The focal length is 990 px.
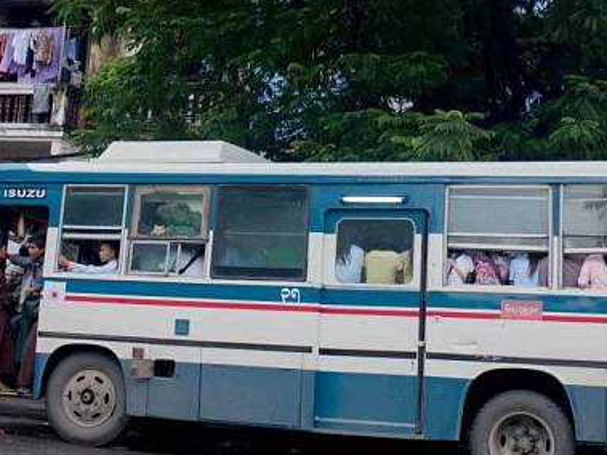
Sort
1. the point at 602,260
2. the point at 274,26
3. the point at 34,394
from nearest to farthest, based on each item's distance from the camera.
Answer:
the point at 602,260 → the point at 34,394 → the point at 274,26

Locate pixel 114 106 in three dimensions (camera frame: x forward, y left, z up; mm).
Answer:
(13780, 2604, 1669)

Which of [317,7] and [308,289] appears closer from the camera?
[308,289]

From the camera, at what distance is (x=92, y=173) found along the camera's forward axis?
10467mm

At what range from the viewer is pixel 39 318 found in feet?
34.8

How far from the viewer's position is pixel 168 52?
43.6 feet

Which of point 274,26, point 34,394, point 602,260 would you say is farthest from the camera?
point 274,26

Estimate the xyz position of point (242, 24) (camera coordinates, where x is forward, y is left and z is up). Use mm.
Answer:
(12540, 764, 2554)

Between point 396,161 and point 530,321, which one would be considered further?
point 396,161

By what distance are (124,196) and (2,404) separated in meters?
4.60

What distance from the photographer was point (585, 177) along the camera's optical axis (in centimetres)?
875

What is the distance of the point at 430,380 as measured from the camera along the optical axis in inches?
355

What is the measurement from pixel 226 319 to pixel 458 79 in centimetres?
455

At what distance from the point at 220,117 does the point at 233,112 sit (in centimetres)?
18

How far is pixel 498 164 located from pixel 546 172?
0.44 metres

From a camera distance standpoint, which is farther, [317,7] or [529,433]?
[317,7]

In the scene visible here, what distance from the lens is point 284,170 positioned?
384 inches

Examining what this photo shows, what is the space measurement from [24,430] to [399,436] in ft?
15.9

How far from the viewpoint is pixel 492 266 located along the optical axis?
905 cm

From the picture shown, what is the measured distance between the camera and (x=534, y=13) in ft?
39.8

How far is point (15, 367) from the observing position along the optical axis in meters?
11.2

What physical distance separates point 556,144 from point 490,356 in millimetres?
3066

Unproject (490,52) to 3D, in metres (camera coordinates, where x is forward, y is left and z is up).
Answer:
(12.61, -2.39, 2.24)
